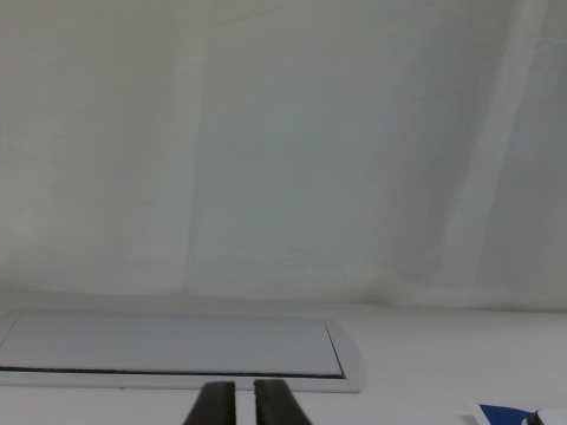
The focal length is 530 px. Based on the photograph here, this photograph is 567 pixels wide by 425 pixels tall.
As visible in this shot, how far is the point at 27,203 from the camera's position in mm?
529

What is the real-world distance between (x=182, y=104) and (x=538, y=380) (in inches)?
16.33

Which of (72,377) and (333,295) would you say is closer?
(72,377)

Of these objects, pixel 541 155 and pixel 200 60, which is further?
pixel 541 155

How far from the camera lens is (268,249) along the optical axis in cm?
57.4

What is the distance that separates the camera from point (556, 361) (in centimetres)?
53.0

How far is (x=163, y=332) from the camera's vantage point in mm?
502

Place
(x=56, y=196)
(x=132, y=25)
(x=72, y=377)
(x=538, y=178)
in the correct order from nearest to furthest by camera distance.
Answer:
(x=72, y=377), (x=132, y=25), (x=56, y=196), (x=538, y=178)

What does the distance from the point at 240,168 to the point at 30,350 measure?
0.822 feet

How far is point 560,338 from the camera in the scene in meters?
0.575

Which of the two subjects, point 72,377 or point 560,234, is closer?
point 72,377

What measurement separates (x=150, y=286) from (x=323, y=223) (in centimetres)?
19.8

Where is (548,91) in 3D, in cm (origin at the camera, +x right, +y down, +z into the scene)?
(26.3, -12.0, 54.1)

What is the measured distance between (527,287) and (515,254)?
0.048 metres

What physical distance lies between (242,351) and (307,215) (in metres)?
0.159

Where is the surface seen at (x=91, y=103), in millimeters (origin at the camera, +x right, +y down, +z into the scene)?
(-178, -102, 494)

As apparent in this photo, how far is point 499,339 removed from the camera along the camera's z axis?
561mm

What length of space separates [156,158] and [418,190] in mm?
273

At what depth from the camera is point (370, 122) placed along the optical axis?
53.1cm

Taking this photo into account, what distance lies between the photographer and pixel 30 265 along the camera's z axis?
21.87 inches

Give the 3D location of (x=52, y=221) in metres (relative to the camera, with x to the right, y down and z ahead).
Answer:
(-0.234, 0.009, 0.538)

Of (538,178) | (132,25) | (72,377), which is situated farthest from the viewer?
(538,178)

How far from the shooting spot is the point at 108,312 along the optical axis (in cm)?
53.2
